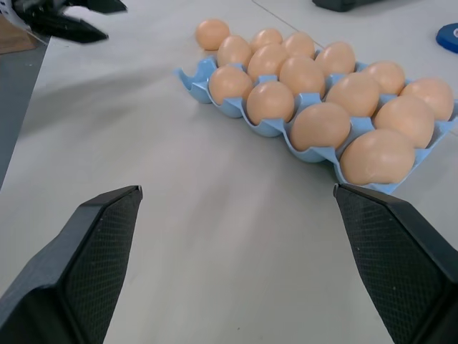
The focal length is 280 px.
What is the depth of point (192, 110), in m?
0.302
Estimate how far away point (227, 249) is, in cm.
18.5
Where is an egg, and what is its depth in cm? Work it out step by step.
Pixel: (270, 99)
Opposite edges: (246, 105), (293, 99)
Apparent span = sqrt((293 - 246)^2 + (105 - 99)^2) = 47 px
True span: about 3.9 cm
Depth = focal length * true span / apparent span = 280 * 3.9 / 47 = 23.2 cm
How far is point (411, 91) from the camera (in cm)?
23.1
